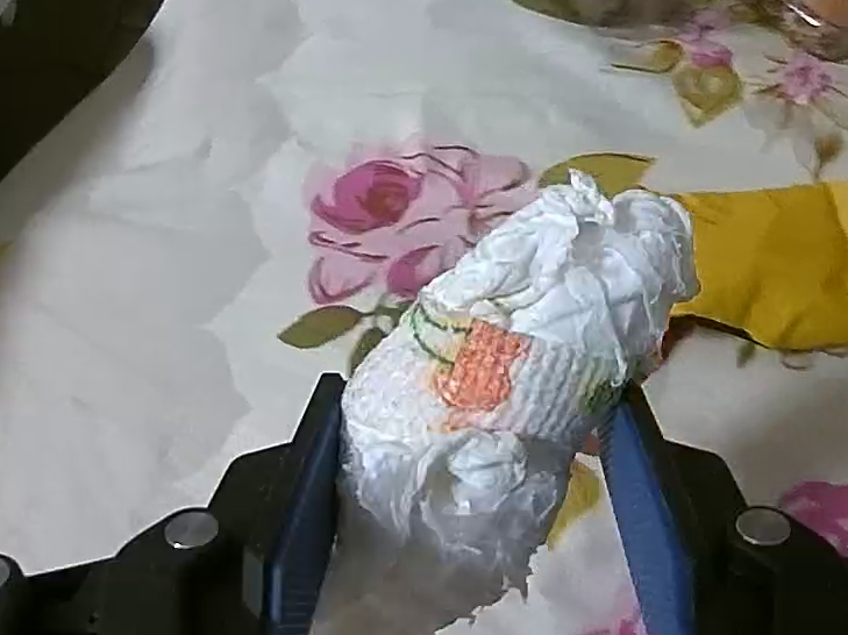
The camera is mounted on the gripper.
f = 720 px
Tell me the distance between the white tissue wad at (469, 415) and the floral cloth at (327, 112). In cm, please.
22.8 centimeters
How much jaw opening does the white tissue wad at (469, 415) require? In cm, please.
3.2 centimeters
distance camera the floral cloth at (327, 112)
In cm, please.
30.1 centimeters
